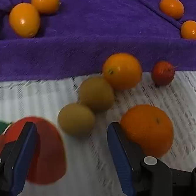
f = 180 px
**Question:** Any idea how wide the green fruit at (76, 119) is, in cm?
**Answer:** 2.5 cm.

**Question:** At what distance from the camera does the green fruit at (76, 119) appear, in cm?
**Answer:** 11.8 cm.

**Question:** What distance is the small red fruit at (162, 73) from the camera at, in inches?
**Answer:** 5.9 in.

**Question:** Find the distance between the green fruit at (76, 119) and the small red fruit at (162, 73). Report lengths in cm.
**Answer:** 9.1 cm.

